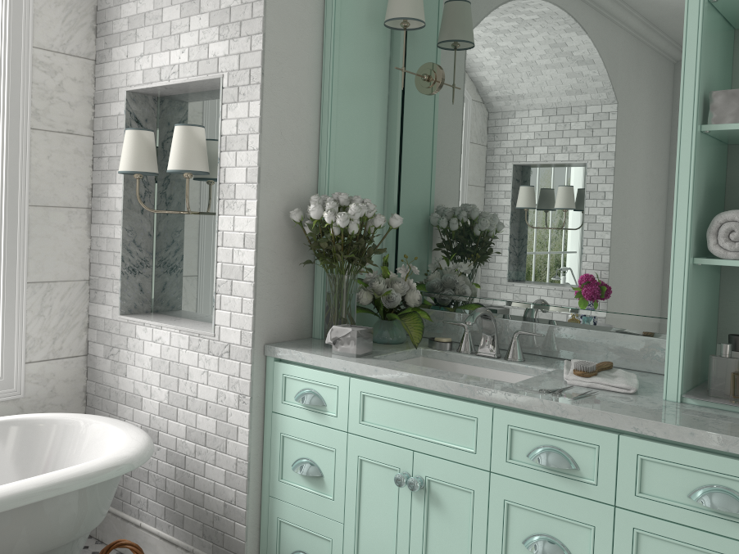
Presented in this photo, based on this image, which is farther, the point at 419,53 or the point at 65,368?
the point at 65,368

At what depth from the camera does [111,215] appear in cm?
354

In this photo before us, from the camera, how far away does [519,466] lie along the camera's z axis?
7.65 ft

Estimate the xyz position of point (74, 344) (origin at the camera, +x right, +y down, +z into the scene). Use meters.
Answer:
(-1.48, 0.34, 3.64)

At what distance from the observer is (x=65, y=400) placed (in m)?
3.63

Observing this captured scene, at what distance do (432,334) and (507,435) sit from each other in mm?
1037

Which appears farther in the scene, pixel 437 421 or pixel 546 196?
pixel 546 196

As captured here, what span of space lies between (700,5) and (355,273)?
1561 millimetres

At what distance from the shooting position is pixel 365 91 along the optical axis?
3317mm

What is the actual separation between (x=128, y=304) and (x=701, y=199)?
2.58 metres

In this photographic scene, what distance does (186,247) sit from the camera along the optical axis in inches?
137

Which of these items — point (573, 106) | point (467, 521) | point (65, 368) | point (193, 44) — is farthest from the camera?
point (65, 368)

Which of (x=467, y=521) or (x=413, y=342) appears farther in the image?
(x=413, y=342)

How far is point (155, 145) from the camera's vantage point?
3.34m

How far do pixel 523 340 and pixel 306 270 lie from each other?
97 cm

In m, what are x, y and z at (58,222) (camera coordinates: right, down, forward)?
(-1.52, -0.26, 3.51)

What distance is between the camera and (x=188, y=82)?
315cm

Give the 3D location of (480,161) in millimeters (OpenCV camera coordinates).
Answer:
(487, -508, 3181)

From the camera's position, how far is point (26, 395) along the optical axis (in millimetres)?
3465

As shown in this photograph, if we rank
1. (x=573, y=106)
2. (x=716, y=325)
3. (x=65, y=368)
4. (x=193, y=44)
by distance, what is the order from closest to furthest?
(x=716, y=325), (x=573, y=106), (x=193, y=44), (x=65, y=368)

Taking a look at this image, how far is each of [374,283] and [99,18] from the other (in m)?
1.96

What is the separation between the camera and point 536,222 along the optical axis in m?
3.03

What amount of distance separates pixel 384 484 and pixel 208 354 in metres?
0.97
